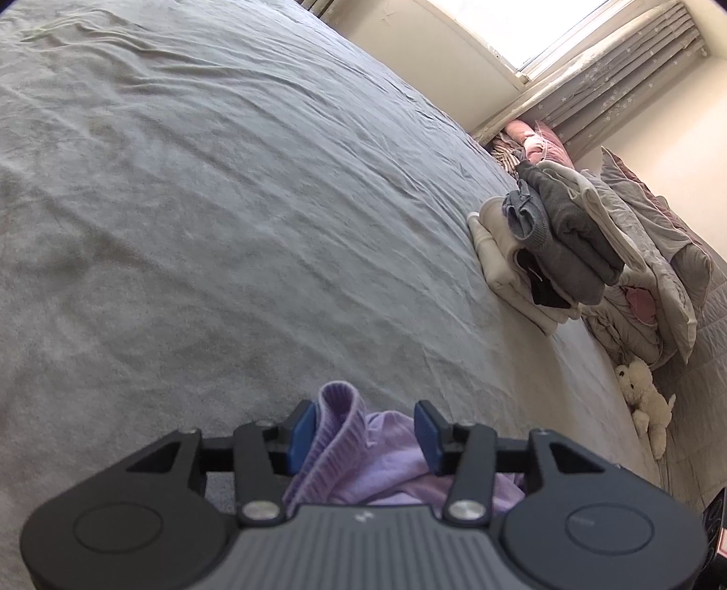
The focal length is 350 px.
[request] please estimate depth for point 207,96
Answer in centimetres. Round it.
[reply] Approximately 28 centimetres
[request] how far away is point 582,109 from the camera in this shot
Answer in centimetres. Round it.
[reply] Approximately 185 centimetres
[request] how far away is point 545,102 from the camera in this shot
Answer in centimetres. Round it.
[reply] Approximately 185 centimetres
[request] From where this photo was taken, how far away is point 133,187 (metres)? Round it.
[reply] Approximately 0.17 metres
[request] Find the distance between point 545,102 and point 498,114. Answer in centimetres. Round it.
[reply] Approximately 35 centimetres
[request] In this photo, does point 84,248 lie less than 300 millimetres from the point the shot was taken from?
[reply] Yes
